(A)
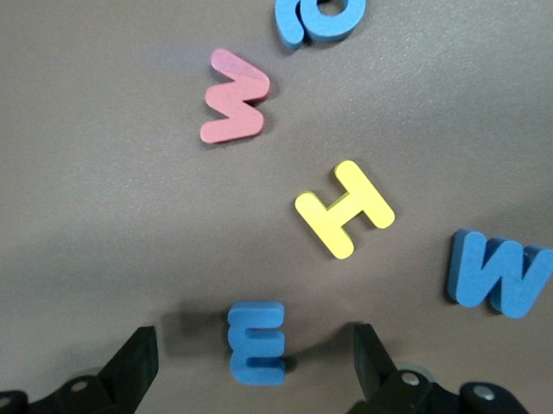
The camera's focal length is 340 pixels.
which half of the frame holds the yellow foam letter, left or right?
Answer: Right.
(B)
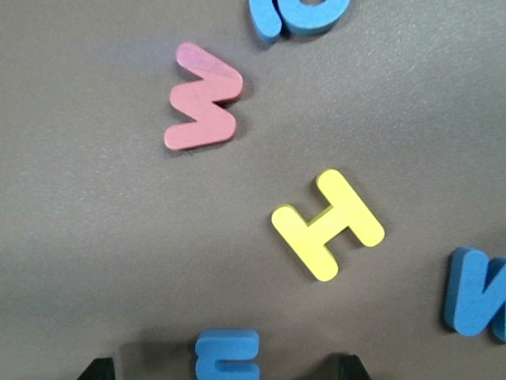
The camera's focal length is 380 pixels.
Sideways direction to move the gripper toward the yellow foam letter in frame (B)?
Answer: Right.
